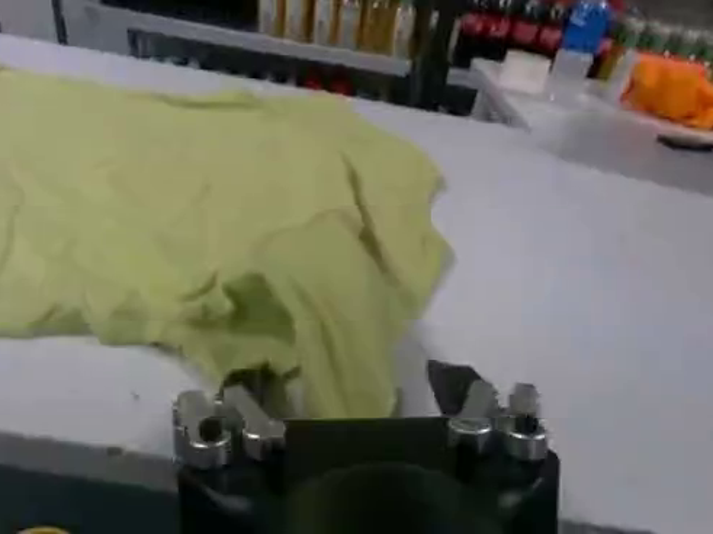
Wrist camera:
<question>If I'm looking through this camera, how far away is the T-shirt at column 161, row 203?</question>
<answer>around 14.1 inches</answer>
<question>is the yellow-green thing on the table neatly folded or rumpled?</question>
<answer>rumpled, not neatly folded</answer>
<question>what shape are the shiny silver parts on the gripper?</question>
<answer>They are short, rounded cylinders.</answer>
<question>What's the camera depth reading for pixel column 193, row 263?</question>
<answer>around 11.9 inches</answer>
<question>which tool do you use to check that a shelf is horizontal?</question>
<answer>a spirit level</answer>
<question>What depth would a depth sensor at the camera report for pixel column 526, row 151?</question>
<answer>around 24.7 inches</answer>
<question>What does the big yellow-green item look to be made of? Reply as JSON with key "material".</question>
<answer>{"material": "fabric"}</answer>
<question>Less than 80 inches from the camera: is that where pixel column 693, row 51 is? Yes or no?</question>
<answer>yes</answer>
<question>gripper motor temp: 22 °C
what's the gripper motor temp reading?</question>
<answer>22 °C</answer>
